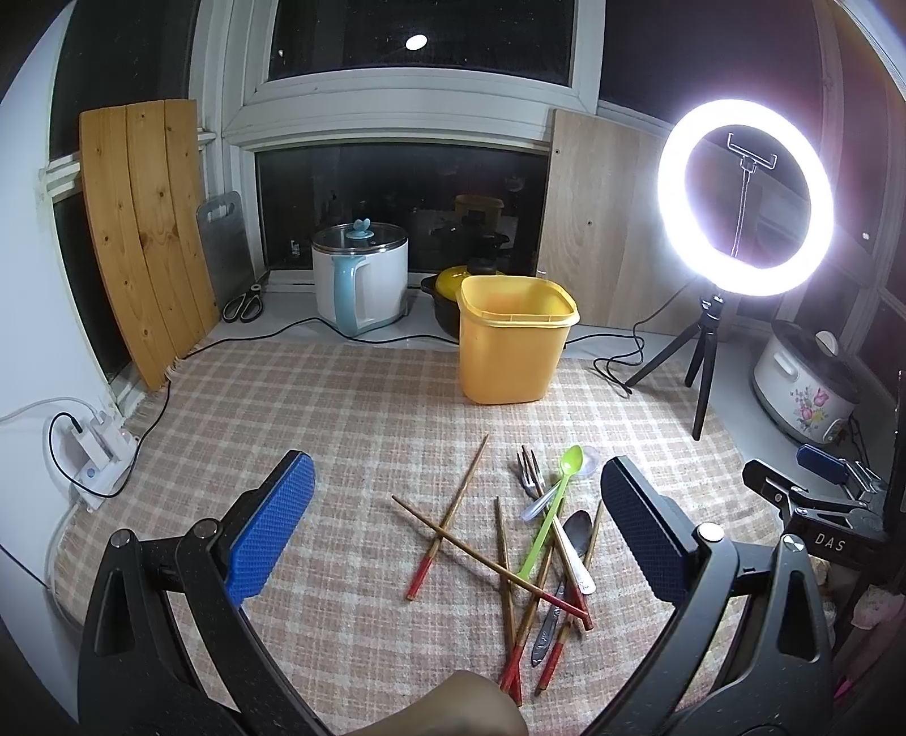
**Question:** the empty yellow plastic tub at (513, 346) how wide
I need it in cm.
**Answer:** roughly 13.1 cm

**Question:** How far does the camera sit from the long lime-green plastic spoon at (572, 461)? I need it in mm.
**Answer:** roughly 363 mm

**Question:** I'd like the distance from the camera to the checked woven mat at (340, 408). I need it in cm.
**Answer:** roughly 43.3 cm

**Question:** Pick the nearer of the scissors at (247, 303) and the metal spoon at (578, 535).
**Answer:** the metal spoon

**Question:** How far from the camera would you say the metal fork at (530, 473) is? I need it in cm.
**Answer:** roughly 36.7 cm

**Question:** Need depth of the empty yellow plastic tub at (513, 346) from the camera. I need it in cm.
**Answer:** roughly 39.6 cm

